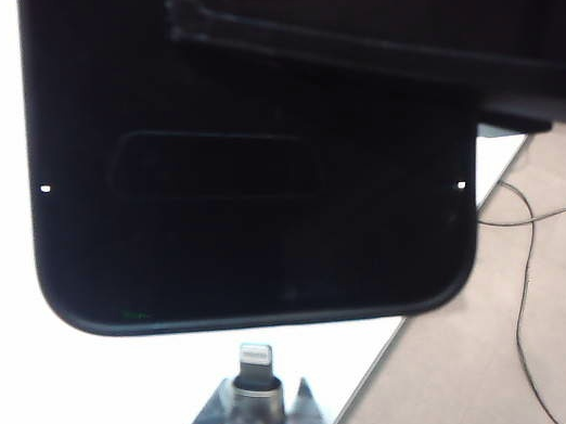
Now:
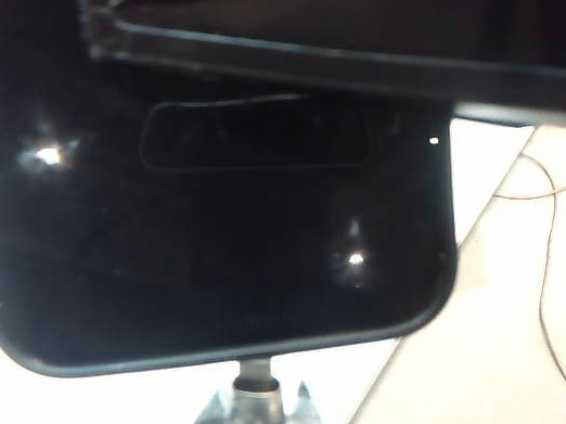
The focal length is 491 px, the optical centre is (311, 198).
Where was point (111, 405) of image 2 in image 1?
[108, 394]
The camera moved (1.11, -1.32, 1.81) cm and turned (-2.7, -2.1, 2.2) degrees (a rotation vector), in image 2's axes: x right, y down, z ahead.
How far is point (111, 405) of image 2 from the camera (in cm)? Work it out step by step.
In image 1: (108, 394)
Lens distortion: small
Without the rotation = (108, 394) rotated by (2.7, 2.1, -2.2) degrees = (139, 372)
Disparity in y = 372 - 405 = -33 px
Pixels from centre = 372 - 198 = 174 px
Depth = (focal length * move down - pixels from centre * move ahead) / disparity = (491 * (-1.32) - 174 * 1.81) / (-33) = (-648.12 - 314.94) / (-33) = -963.06 / (-33) = 29.2 cm
